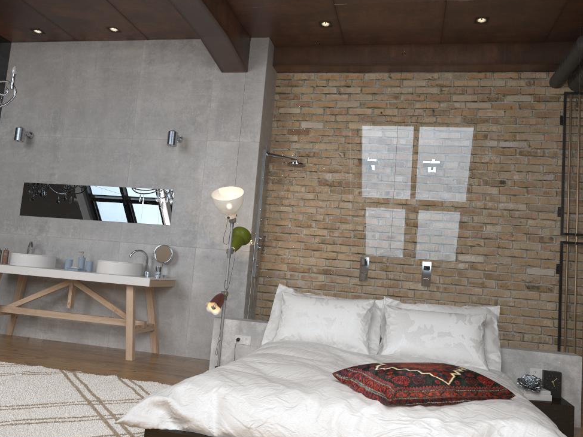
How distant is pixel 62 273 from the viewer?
5.12 meters

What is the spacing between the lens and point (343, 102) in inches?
184

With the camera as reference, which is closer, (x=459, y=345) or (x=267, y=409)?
(x=267, y=409)

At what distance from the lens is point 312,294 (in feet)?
14.1

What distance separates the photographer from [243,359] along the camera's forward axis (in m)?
3.20

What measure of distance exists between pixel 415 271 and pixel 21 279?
4.19 metres

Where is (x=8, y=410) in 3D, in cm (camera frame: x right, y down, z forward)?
(-161, 109, 302)

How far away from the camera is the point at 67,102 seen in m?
6.01

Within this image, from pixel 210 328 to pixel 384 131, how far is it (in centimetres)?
257

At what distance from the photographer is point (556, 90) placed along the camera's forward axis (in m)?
4.29

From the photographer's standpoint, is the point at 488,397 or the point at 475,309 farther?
the point at 475,309

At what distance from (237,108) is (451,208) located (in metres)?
2.48

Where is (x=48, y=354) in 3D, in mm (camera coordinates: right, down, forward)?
(-2222, 1244, 4857)

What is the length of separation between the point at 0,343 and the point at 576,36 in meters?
5.93

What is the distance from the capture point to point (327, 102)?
4694mm

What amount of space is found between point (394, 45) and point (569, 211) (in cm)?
199

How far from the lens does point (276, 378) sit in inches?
108

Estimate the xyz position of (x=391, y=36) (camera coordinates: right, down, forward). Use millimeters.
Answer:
(874, -1593, 4641)

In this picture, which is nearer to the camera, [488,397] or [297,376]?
[488,397]

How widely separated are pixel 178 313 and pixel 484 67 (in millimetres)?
3695

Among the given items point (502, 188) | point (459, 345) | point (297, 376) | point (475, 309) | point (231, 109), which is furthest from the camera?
point (231, 109)

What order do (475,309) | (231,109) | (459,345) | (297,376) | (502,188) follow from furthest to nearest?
(231,109) → (502,188) → (475,309) → (459,345) → (297,376)

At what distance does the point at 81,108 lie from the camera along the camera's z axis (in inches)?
235
